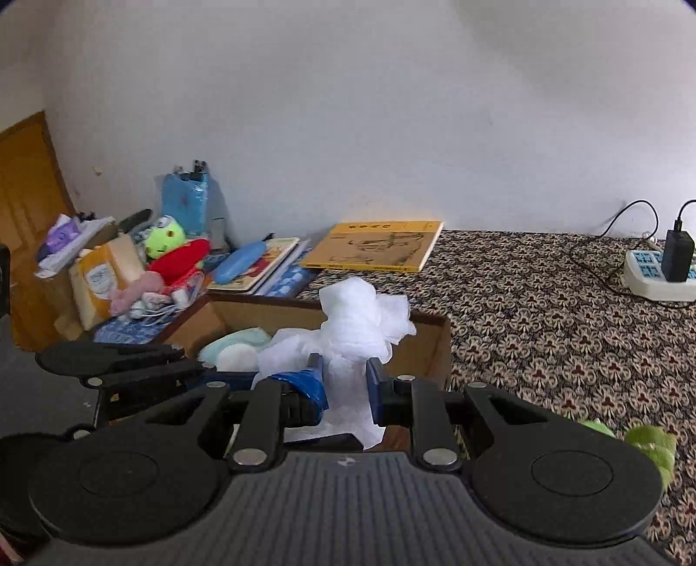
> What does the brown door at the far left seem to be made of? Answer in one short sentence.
The door seems to be made of wood.
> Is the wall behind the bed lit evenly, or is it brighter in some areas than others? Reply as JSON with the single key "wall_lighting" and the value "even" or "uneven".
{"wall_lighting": "uneven"}
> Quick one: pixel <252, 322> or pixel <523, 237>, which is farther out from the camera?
pixel <523, 237>
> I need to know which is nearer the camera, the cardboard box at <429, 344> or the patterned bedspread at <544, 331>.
the cardboard box
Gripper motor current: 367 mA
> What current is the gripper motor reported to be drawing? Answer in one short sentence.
The gripper motor is drawing 367 mA.
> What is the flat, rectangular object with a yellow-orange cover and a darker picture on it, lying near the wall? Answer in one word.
Book
